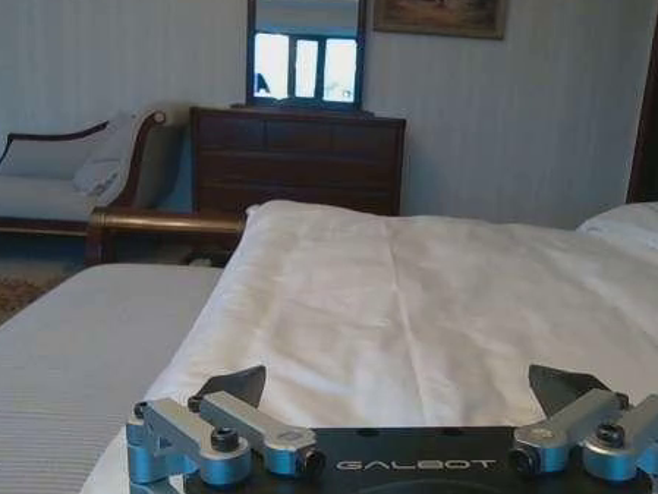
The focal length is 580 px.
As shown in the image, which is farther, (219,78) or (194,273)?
(219,78)

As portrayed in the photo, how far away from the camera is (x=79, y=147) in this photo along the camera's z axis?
344.7 centimetres

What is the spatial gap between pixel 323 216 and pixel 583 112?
104.73 inches

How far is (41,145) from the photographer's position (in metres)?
3.481

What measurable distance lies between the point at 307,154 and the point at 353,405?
102.66 inches

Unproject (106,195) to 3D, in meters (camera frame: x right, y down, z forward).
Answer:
(-1.109, -0.257, 2.970)

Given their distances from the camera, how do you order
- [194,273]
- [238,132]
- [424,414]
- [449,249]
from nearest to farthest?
1. [424,414]
2. [449,249]
3. [194,273]
4. [238,132]

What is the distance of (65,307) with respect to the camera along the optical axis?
1.332m

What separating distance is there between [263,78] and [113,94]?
2.940 feet

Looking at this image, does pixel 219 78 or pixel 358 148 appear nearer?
pixel 358 148

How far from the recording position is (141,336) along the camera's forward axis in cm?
118.9

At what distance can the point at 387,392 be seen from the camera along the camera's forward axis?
63.1cm

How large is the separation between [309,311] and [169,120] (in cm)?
226.1

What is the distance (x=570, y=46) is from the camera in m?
3.444

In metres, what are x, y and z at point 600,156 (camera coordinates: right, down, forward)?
(1.738, -0.583, 3.594)

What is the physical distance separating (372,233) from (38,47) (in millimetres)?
2978

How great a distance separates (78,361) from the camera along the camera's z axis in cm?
106.9

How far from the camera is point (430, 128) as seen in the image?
356.4cm

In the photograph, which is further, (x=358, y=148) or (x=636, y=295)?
(x=358, y=148)

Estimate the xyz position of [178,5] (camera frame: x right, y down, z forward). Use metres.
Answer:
(-0.872, -1.404, 3.409)

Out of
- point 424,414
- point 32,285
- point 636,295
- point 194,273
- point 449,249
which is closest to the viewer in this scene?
point 424,414

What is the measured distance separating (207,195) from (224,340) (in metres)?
2.516

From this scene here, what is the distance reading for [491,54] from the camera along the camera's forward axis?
345.9 centimetres
